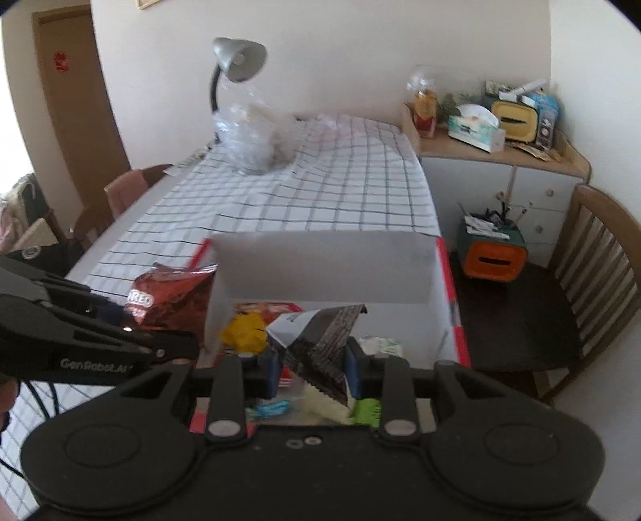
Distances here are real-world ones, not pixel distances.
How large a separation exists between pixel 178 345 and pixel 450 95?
1.062m

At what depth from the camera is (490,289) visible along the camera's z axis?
770 mm

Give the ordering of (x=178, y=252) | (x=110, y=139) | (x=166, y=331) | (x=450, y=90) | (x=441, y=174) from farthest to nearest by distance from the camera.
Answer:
(x=110, y=139), (x=450, y=90), (x=441, y=174), (x=178, y=252), (x=166, y=331)

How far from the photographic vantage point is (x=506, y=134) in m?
0.748

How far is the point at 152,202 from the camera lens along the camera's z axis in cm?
74.1

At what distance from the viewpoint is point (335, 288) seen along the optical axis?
38.3 centimetres

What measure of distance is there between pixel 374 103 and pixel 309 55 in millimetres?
296

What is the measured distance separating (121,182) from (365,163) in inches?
32.25

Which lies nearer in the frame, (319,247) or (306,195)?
(319,247)

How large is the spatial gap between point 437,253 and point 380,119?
0.869 metres

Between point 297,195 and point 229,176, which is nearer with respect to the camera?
point 297,195

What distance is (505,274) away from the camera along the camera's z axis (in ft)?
2.377

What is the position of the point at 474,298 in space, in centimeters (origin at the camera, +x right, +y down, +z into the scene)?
(44.9, 7.1, 75.5)

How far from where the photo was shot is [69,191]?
1677mm

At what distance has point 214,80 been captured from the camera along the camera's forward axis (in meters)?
0.800

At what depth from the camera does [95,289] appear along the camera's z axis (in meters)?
0.483

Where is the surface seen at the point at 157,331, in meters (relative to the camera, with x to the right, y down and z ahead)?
(-0.095, 0.035, 0.160)
